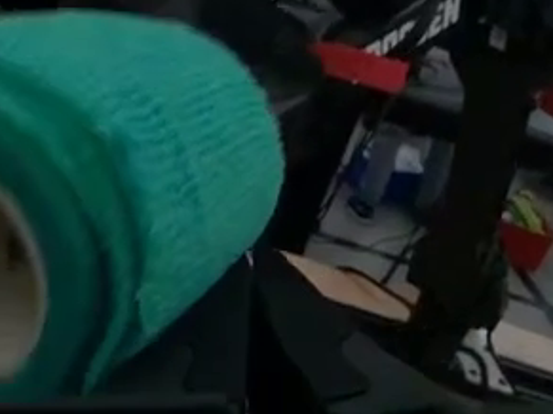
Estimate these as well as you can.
The point at [171, 367] lies at roughly 6 cm from the camera.
The distance from the camera to the roll at pixel [42, 187] is 6 cm.
The range from the camera to the point at [476, 141] is 56 cm.
Measured from the camera, the point at [88, 221] is 6 cm away.
The camera sees the point at [175, 352] at a depth of 7 cm.
Looking through the camera, the point at [432, 344] is about 68 cm away.
Relative to the camera, the point at [550, 194] sits at a depth of 481 cm.
